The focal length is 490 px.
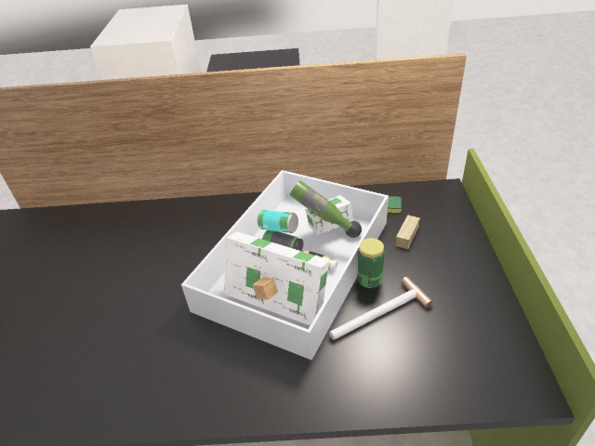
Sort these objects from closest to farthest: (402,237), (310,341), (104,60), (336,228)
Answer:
(310,341) → (402,237) → (336,228) → (104,60)

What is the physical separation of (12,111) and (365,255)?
4.655ft

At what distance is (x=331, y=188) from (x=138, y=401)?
90.1cm

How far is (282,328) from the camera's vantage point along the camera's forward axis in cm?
126.2

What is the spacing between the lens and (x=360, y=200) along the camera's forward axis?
1666 millimetres

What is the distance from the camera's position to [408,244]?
1.573 metres

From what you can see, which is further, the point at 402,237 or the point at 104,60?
the point at 104,60

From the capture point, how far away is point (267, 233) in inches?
62.55

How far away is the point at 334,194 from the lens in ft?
5.596

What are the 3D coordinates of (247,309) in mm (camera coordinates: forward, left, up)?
(1284, 131, -229)

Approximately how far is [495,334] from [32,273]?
1449 mm

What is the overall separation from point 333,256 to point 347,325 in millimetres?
293

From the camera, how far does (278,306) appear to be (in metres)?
1.381

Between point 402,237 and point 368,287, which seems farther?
point 402,237

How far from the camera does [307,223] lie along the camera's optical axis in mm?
1708

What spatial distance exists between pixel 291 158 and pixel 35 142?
3.285ft

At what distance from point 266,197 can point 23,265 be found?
0.850 meters

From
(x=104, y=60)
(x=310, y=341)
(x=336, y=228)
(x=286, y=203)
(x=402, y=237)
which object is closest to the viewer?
(x=310, y=341)

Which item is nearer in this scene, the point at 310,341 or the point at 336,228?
the point at 310,341

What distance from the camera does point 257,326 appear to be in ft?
4.309

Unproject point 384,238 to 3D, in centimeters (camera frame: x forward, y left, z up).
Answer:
(162.9, -29.1, -5.1)

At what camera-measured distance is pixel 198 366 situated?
1300mm

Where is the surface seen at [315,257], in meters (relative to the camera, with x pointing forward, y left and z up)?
(1.325, -0.049, -0.095)
